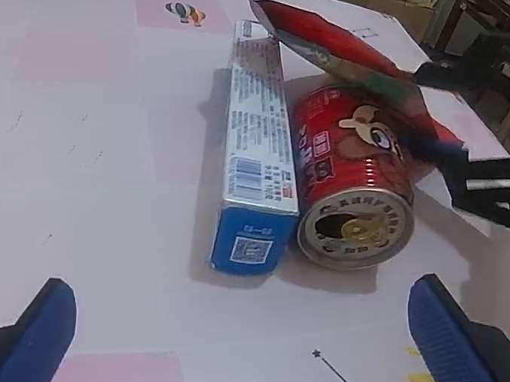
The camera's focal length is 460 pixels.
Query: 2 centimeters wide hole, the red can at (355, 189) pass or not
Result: Nope.
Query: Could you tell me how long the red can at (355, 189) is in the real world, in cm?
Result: 10.1
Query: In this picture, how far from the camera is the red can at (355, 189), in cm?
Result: 20.6
